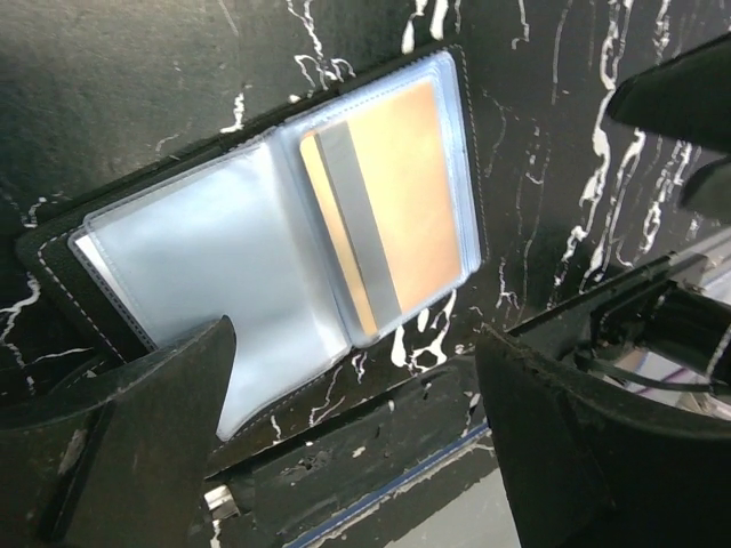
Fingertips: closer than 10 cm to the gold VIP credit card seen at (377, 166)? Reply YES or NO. YES.
